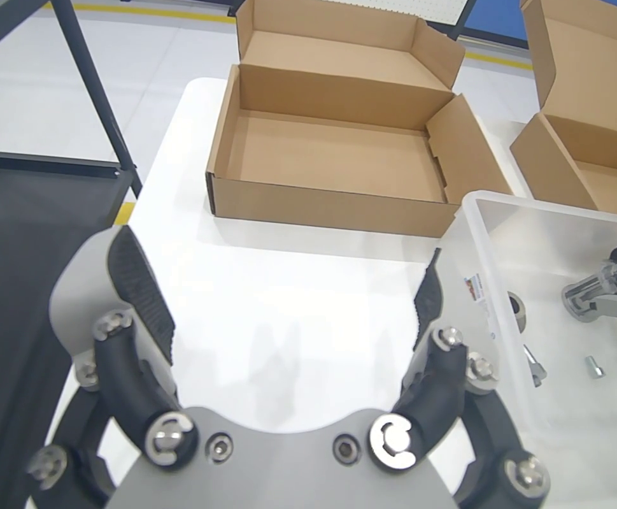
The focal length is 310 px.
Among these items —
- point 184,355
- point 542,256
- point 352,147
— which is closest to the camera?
point 184,355

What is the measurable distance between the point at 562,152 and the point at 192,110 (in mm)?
491

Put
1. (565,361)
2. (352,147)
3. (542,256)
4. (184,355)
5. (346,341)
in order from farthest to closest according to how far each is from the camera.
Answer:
(352,147) → (542,256) → (565,361) → (346,341) → (184,355)

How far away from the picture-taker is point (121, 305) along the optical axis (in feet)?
0.26

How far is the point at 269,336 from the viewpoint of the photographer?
276 millimetres

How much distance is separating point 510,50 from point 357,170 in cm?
239.4

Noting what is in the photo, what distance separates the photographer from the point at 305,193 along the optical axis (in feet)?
0.97

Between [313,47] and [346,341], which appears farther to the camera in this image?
[313,47]

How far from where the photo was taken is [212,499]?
0.183 ft

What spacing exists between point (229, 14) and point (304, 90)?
1.75 m

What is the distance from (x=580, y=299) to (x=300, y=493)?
1.364 feet

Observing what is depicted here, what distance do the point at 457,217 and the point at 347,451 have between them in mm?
285

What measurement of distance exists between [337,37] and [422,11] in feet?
5.42

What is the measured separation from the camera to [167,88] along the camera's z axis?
1254 millimetres

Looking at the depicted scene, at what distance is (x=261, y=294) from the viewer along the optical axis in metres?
0.29

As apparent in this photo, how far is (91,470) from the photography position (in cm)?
6.8

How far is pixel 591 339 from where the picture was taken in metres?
0.35

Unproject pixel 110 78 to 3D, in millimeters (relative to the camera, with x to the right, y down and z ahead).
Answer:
(-901, -809, 1220)

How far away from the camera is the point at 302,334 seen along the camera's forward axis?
0.28m

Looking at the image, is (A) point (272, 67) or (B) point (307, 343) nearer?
(B) point (307, 343)

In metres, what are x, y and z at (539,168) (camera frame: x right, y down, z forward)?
(0.315, -0.117, 0.437)

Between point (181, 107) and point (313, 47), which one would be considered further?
point (313, 47)

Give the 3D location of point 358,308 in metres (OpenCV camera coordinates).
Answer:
(0.048, 0.052, 0.309)
